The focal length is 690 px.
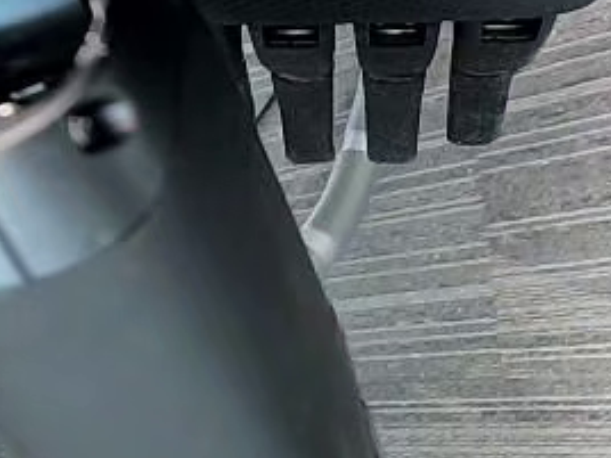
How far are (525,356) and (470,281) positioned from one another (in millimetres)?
87

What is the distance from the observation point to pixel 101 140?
0.052 m

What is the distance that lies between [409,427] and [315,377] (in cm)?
65.1

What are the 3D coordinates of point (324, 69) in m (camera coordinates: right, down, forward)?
(0.004, -0.032, 0.137)

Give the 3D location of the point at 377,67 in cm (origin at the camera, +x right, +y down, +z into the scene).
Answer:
(1.4, -3.2, 13.6)

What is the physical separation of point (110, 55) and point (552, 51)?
2.143 ft

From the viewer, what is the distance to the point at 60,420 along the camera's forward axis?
6.2 cm

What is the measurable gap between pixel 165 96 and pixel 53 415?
0.030 meters

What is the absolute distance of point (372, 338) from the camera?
28.21 inches

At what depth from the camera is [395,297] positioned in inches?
27.84

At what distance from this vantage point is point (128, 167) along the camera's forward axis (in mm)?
53

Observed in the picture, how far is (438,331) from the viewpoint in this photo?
0.682 metres

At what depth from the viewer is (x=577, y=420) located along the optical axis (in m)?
0.610

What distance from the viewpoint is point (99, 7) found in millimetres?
55

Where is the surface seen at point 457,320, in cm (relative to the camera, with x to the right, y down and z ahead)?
(14.9, 9.0, 67.3)

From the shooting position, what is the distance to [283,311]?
0.229 feet
